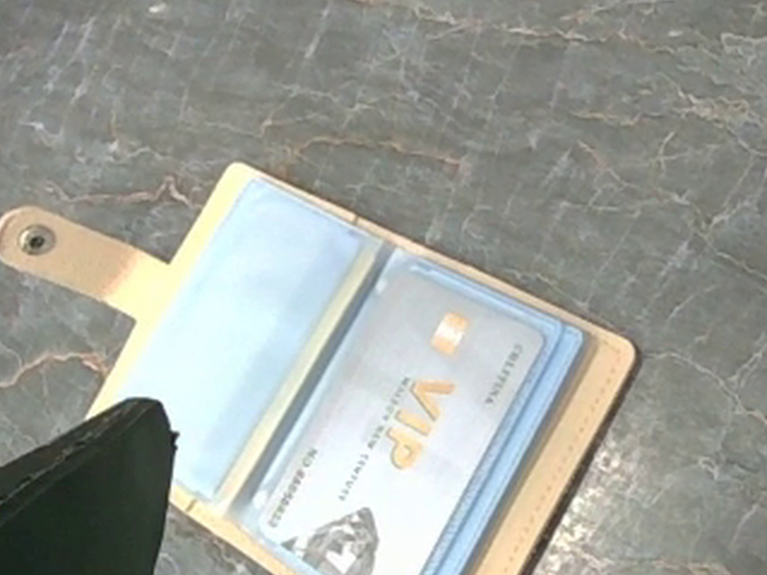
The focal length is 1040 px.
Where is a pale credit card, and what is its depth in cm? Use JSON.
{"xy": [373, 467], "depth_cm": 28.8}
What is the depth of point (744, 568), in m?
0.250
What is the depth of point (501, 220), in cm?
30.9
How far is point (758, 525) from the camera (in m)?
0.252
